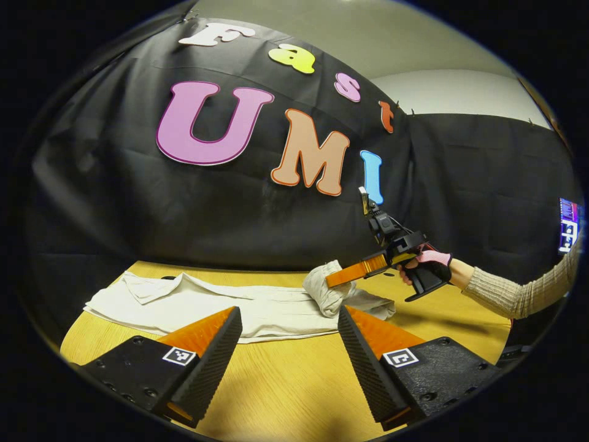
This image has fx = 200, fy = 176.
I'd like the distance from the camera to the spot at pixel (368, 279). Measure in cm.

66.9

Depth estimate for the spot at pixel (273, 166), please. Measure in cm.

53.6

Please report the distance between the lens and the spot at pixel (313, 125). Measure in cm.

58.0

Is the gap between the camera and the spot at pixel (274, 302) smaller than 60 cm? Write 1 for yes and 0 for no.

1

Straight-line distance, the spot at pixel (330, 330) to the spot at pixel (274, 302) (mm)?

138

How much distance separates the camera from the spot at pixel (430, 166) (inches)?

32.9

